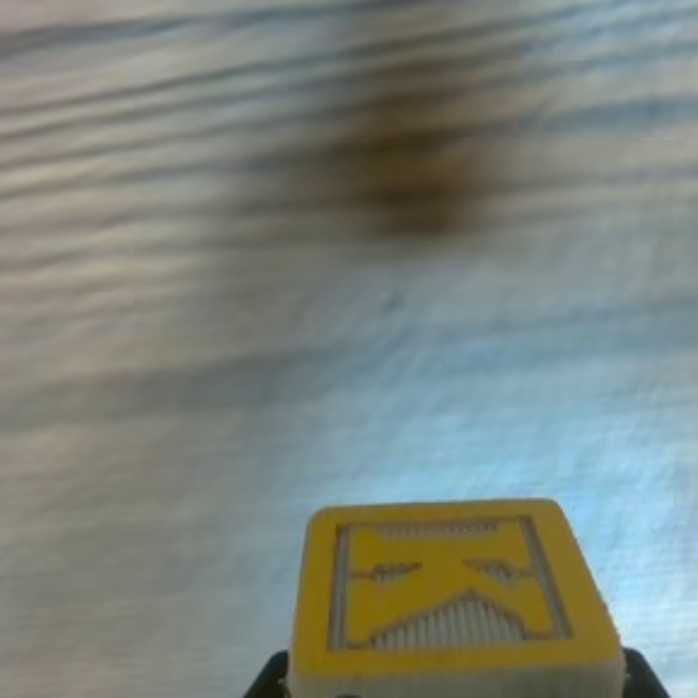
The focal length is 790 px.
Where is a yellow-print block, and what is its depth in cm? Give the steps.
Location: (445, 583)
Edge pixels: (299, 594), (591, 579)
Span in pixels = sqrt((591 - 299)^2 + (594 - 579)^2) = 292 px
Real span ≈ 3.2 cm
Depth = focal length * real span / span in pixels = 790 * 3.2 / 292 = 8.7 cm
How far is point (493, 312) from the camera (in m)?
0.147
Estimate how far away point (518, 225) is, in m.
0.140
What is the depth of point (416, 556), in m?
0.090
